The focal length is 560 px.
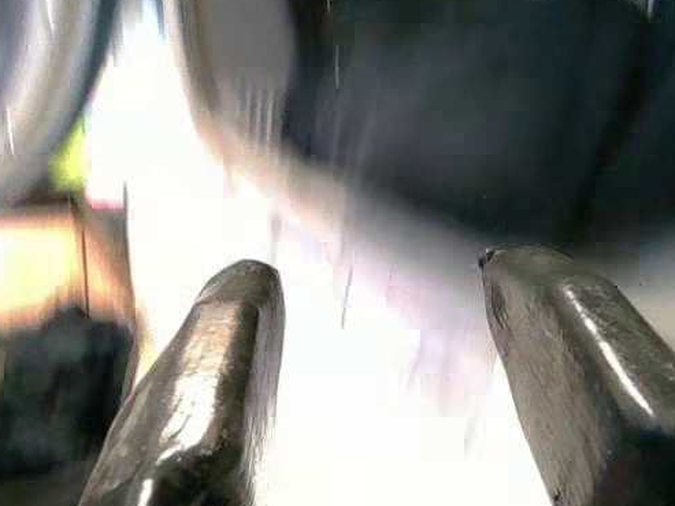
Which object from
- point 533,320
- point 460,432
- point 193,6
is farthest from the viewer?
point 193,6

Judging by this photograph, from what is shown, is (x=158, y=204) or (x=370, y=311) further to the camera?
(x=158, y=204)

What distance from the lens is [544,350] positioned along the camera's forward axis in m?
0.07

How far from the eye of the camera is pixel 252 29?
0.33 m

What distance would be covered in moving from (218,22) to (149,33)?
6.4 cm

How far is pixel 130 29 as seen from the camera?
34.1 centimetres

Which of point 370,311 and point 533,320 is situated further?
point 370,311

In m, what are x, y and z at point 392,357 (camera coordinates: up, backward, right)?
(-0.037, -0.195, 0.019)

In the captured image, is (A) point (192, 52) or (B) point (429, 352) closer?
(B) point (429, 352)

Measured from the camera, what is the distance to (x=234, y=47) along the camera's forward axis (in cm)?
31.7

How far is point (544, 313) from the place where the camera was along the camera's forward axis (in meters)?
0.07

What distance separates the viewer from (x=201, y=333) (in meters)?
0.07

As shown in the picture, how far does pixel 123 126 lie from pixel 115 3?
7.9 cm

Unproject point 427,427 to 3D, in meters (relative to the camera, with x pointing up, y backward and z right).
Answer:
(-0.057, -0.181, 0.029)

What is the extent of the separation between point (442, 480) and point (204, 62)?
24.3 centimetres

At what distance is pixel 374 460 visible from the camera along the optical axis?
19.7 centimetres

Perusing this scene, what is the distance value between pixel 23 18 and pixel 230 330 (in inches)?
14.11

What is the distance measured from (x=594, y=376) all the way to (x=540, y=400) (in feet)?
0.05

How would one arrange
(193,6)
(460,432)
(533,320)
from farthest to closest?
(193,6) → (460,432) → (533,320)

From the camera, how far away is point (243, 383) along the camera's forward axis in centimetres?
6.0

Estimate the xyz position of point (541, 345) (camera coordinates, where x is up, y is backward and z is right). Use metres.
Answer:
(-0.012, -0.075, 0.027)

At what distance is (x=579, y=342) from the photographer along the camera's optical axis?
0.07 meters

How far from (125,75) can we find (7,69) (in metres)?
0.07
